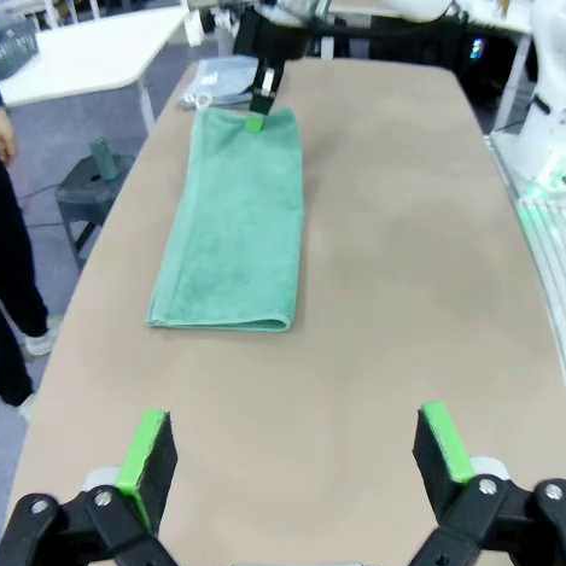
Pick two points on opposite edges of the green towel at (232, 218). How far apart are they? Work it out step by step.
Real span ≈ 17.6 cm
Edges: (175, 215), (302, 222)
Apparent span = √((302 − 175)² + (222 − 215)²) = 127 px
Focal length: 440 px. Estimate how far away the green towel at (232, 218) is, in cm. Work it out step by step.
Distance = focal length × real span ÷ apparent span = 440 × 17.6 ÷ 127 = 61.0 cm
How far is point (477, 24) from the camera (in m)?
1.617
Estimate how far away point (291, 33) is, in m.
0.441
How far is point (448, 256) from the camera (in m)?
0.539
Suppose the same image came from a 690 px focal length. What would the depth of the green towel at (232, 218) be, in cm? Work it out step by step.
Distance = focal length × real span ÷ apparent span = 690 × 17.6 ÷ 127 = 95.6 cm
